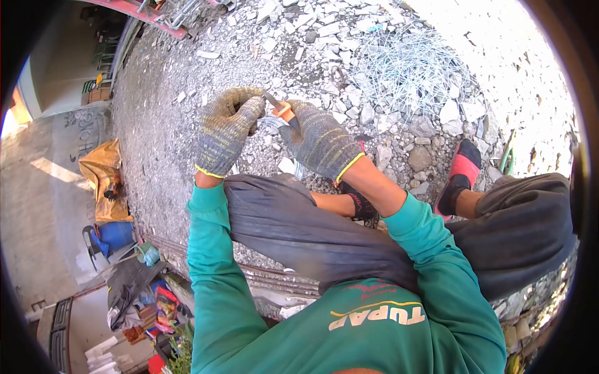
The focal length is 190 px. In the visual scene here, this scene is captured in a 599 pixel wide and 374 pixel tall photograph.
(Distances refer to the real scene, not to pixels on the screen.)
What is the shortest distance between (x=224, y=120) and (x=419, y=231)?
0.334 metres

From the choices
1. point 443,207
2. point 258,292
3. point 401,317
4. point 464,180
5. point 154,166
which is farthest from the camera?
point 154,166

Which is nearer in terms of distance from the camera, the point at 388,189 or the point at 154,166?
the point at 388,189

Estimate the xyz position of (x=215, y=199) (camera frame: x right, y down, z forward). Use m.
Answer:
(-0.122, 0.014, 0.289)

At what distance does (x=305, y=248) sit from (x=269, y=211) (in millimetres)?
101

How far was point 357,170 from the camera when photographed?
25.4cm

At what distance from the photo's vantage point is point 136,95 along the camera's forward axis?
175.2cm

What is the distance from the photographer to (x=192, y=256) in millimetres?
316

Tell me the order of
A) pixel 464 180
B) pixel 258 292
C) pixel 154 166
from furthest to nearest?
pixel 154 166 → pixel 258 292 → pixel 464 180

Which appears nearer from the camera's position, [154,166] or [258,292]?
[258,292]

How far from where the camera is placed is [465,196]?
334 mm

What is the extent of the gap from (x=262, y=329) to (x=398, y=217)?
29.4cm

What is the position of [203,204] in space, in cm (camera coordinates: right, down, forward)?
(-13.6, 2.0, 27.4)

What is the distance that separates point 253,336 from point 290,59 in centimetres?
90.7

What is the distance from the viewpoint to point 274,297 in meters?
0.940

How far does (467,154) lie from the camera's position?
404mm

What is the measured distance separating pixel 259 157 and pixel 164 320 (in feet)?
8.316

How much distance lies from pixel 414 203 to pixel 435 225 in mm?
56

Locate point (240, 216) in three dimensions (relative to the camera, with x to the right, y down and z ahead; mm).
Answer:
(-98, 50, 357)

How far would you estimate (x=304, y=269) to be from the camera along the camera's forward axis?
0.423 metres

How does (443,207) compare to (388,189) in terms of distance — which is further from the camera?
(443,207)

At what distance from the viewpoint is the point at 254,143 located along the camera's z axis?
0.861 metres

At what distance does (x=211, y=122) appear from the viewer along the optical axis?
0.232m
